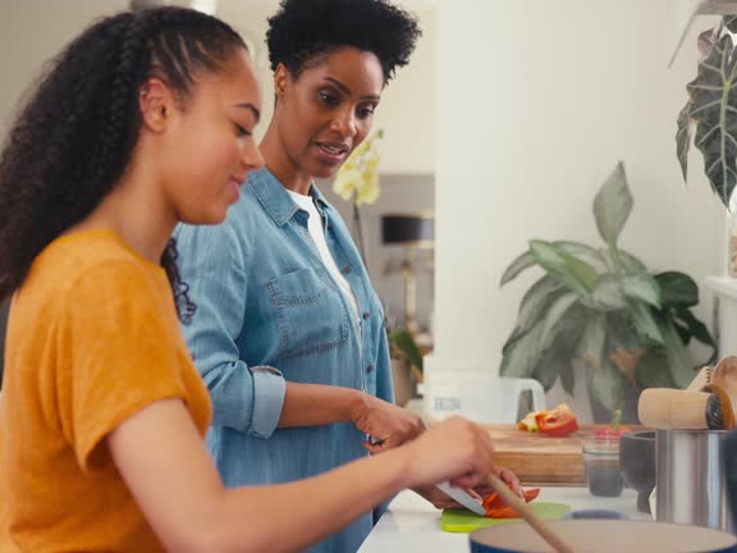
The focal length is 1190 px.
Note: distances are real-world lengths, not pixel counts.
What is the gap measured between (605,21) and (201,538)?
9.77 ft

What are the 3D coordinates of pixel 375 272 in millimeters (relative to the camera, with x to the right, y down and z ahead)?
(46, -29, 7719)

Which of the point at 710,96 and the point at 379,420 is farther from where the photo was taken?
the point at 710,96

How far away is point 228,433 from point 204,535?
2.62 ft

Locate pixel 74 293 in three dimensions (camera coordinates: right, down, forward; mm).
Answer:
(-222, 13, 907)

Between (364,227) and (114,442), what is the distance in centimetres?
675

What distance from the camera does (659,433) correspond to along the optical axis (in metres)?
1.36

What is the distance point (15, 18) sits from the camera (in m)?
7.07

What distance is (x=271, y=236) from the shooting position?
171 centimetres

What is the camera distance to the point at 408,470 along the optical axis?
96cm

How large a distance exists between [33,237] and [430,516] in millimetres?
914

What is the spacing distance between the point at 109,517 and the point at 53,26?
21.5 feet

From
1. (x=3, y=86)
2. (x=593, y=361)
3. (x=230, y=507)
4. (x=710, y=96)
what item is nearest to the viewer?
(x=230, y=507)

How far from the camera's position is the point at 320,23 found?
5.89 feet

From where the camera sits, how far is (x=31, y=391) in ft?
3.08

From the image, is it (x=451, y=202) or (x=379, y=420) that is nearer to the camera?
(x=379, y=420)

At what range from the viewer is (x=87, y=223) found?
3.30 feet

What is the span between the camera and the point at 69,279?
92 centimetres

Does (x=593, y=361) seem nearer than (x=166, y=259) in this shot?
No

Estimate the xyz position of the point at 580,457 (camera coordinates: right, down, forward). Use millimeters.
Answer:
(355, 303, 1997)

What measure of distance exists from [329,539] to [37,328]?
86cm

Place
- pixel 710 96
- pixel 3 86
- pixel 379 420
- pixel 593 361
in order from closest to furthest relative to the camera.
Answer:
pixel 379 420 → pixel 710 96 → pixel 593 361 → pixel 3 86

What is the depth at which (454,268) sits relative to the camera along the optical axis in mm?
3671
